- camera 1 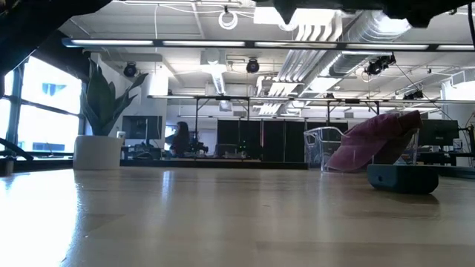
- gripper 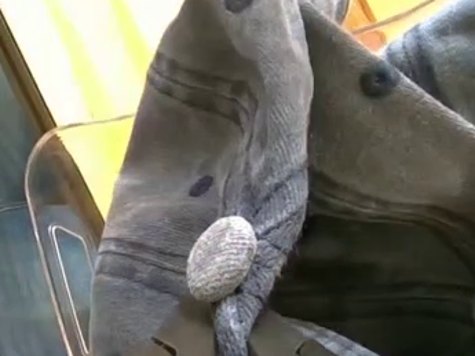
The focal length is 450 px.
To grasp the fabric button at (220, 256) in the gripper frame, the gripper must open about 1.8 cm.
